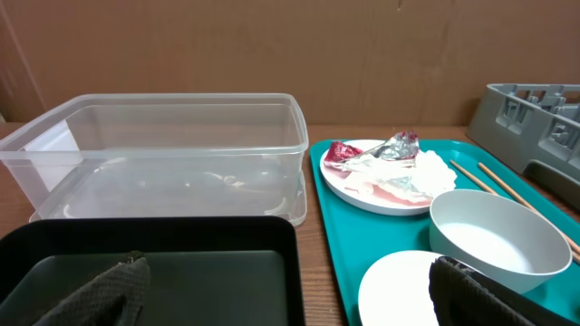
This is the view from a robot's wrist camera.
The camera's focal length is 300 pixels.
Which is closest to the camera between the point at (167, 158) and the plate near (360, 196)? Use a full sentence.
In the comparison between the point at (167, 158) and the plate near (360, 196), the closer to the camera is the point at (167, 158).
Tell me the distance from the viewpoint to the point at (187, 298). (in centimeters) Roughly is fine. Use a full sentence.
The z-distance from the camera to the point at (187, 298) is 26 cm.
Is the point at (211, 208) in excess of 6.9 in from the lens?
Yes
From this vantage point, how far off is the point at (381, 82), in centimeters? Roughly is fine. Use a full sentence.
Seen from the camera, the point at (381, 82) lies at a depth of 59 cm.
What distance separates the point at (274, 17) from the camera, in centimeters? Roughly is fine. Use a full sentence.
The point at (274, 17) appears at a camera distance of 52 cm.
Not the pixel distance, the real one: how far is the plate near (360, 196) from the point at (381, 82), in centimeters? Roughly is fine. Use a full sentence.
The segment joining the plate near (360, 196) and the point at (381, 82) has a length of 31 cm.
